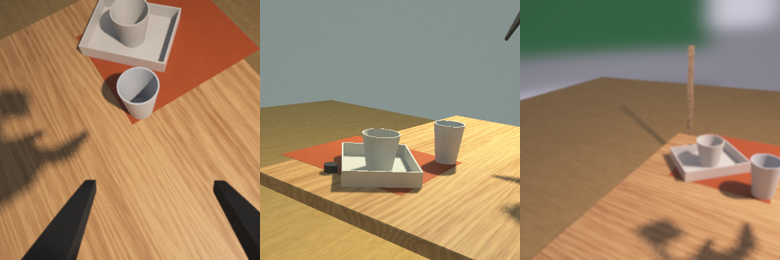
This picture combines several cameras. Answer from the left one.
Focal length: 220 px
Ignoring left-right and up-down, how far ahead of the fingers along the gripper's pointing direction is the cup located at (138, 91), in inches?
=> 14.6 inches
